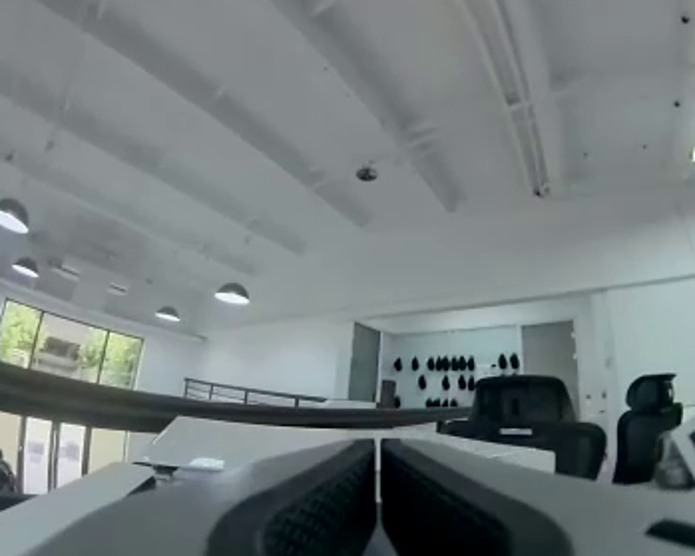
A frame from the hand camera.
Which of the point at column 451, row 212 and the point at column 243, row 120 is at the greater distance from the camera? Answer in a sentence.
The farther one is the point at column 451, row 212.
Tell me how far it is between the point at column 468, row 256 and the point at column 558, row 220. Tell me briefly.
Around 1.18 m, point to point.
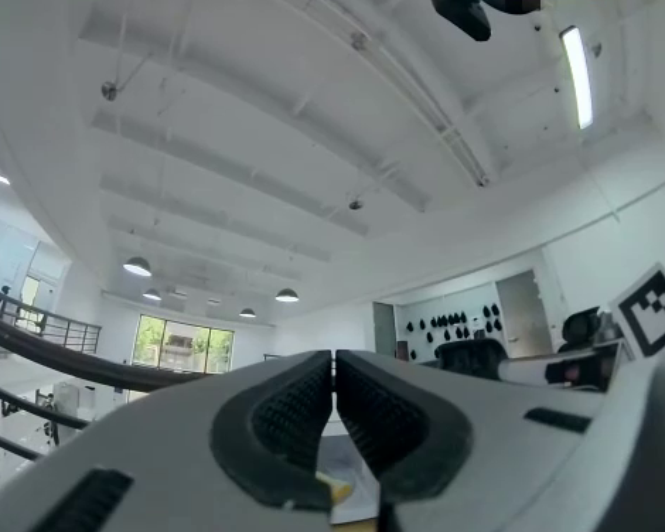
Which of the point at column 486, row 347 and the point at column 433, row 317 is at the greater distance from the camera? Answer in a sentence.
The farther one is the point at column 433, row 317.
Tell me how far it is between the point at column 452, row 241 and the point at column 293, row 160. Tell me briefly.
Around 2.91 m, point to point.
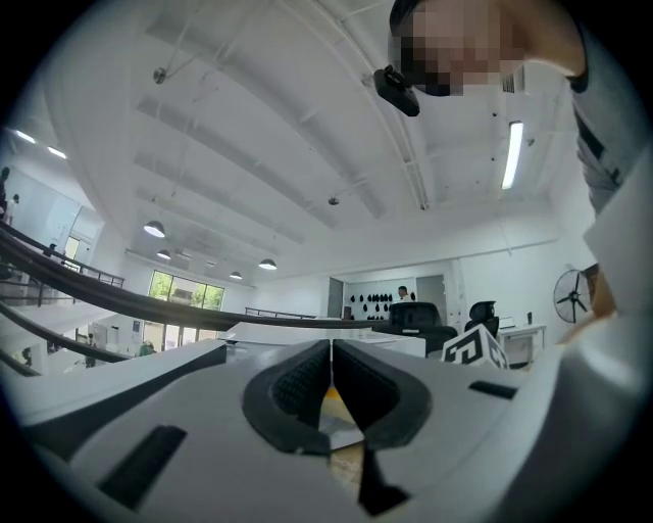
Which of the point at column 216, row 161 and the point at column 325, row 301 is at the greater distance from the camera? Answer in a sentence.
The farther one is the point at column 325, row 301.
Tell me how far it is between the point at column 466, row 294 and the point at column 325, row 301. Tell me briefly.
Around 3.67 m, point to point.
